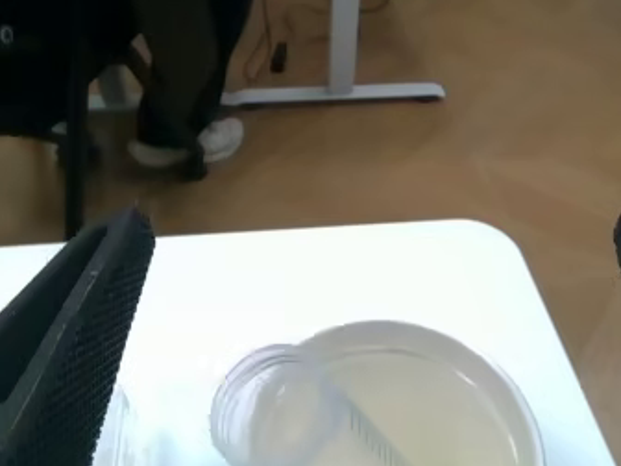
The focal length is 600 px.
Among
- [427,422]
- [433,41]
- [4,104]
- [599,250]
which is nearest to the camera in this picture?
[427,422]

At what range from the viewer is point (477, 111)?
5.402 ft

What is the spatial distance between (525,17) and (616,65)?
0.365 m

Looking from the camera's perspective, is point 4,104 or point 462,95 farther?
point 462,95

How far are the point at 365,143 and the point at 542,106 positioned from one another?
1.803 ft

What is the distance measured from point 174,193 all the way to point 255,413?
128.6cm

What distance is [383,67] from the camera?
180.1 centimetres

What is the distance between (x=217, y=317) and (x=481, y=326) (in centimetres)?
12.7

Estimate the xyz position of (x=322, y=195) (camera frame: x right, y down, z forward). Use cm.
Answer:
(2.9, -8.7, 139.9)

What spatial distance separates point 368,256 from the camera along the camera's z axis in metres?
0.317

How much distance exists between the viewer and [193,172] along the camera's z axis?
143.0 centimetres

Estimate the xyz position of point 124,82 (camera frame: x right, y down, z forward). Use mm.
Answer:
(-482, -391, 1597)

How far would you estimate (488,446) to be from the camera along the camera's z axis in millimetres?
153

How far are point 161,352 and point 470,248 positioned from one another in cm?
16.7

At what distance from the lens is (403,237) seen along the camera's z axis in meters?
0.327

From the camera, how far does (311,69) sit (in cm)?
179.7

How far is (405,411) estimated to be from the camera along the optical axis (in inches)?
6.43

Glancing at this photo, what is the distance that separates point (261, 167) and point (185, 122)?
11.01 inches

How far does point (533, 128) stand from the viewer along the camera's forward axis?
5.238 feet

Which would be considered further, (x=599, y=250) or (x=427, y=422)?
(x=599, y=250)

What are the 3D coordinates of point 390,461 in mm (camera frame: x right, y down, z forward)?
(21, 59, 151)

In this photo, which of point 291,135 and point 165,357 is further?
point 291,135

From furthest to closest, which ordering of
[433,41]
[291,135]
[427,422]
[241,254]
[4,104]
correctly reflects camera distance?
[433,41]
[291,135]
[4,104]
[241,254]
[427,422]
